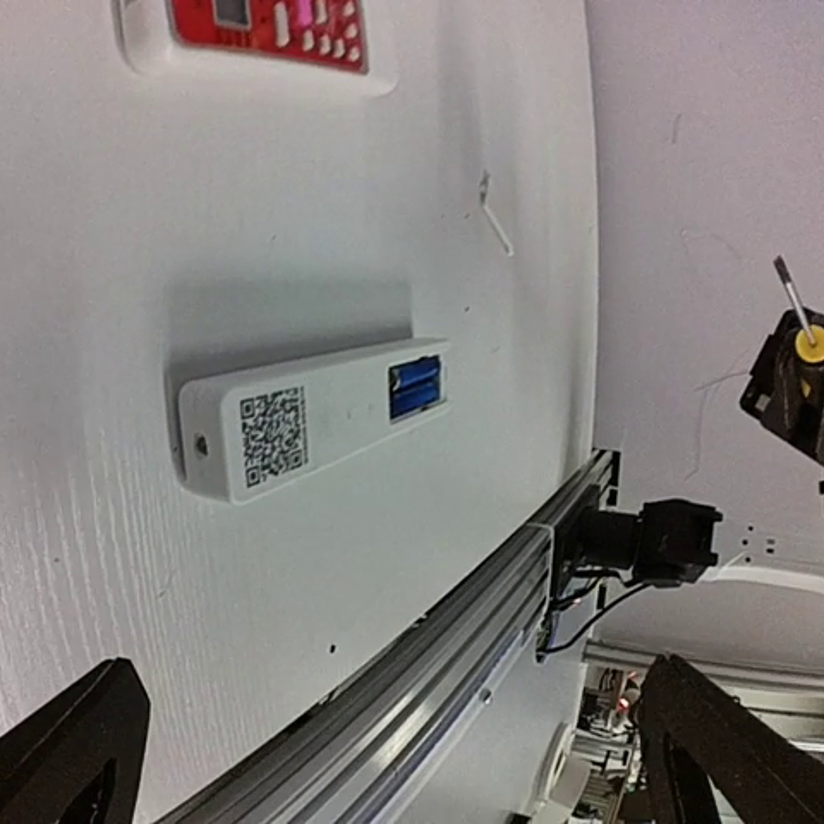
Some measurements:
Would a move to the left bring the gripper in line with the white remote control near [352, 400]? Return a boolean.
True
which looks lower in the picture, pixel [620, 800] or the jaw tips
Pixel [620, 800].
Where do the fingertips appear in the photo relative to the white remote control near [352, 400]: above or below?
Below.
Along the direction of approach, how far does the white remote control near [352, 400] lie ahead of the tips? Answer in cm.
12.5 centimetres.
